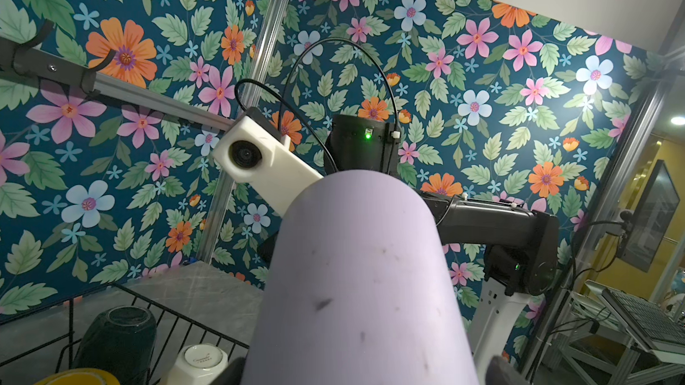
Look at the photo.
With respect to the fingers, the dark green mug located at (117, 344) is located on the left.
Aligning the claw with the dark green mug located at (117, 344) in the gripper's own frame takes 320 millimetres left and 209 millimetres down.
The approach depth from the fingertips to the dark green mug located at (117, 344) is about 179 millimetres.
